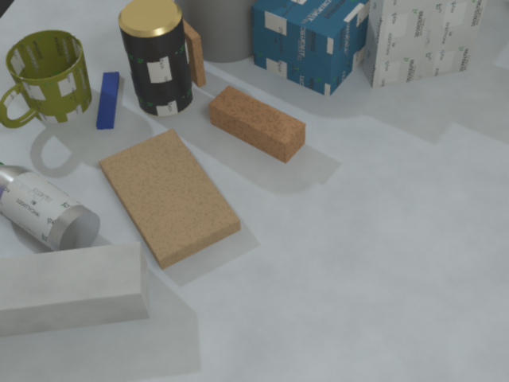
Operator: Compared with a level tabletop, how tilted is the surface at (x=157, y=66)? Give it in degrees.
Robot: approximately 90 degrees
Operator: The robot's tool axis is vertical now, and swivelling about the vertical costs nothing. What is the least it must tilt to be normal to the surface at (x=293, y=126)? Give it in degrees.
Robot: approximately 0 degrees
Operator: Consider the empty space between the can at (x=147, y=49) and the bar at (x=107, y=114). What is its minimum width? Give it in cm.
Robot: approximately 2.5 centimetres
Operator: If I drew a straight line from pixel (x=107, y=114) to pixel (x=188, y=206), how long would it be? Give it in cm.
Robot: approximately 17.5 centimetres
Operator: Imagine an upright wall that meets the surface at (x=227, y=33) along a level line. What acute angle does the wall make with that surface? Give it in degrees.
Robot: approximately 2 degrees
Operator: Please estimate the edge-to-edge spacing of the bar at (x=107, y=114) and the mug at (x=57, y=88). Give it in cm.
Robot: approximately 1.1 centimetres
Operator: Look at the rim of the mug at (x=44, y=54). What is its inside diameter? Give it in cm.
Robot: approximately 8.1 centimetres
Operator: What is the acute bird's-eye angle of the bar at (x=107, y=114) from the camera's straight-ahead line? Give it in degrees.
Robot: approximately 0 degrees
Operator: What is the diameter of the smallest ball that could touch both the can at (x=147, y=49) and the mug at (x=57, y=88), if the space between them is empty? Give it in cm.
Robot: approximately 4.9 centimetres
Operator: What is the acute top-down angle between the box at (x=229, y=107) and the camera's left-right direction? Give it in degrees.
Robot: approximately 37 degrees
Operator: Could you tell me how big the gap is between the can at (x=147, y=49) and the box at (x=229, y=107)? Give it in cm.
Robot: approximately 3.6 centimetres
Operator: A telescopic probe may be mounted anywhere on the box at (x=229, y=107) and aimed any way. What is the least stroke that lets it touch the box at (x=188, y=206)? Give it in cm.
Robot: approximately 4.4 centimetres
